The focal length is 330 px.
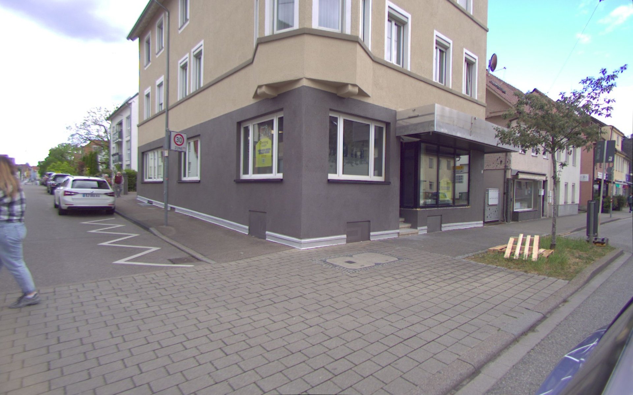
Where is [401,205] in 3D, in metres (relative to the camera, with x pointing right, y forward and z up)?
(3.02, 11.03, -0.38)

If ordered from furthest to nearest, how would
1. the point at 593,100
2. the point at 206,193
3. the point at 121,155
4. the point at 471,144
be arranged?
1. the point at 121,155
2. the point at 471,144
3. the point at 206,193
4. the point at 593,100

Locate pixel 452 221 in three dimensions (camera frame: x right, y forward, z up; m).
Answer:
(5.08, 11.88, -0.98)

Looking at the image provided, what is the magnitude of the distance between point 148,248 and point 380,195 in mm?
6043

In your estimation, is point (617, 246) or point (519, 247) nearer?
point (519, 247)

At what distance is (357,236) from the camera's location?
8.79 metres

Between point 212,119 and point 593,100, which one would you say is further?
point 212,119

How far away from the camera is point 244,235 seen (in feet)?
29.5

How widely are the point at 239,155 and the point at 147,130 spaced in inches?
417

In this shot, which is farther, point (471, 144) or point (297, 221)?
point (471, 144)

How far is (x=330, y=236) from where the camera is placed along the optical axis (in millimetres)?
7972

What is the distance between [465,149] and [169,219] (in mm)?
11467

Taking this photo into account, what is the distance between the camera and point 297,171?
758 cm

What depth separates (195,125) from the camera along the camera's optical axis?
12.4 meters

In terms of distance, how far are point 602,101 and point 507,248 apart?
3524mm

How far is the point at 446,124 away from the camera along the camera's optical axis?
29.4ft

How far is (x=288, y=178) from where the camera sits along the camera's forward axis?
7834mm

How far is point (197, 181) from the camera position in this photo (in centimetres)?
1225

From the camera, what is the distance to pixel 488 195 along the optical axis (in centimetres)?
1473

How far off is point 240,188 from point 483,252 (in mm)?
6620

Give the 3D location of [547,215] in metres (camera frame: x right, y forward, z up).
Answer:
(13.69, 19.02, -1.23)

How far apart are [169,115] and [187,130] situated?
2616 mm

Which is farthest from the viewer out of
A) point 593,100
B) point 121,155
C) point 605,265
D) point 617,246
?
point 121,155
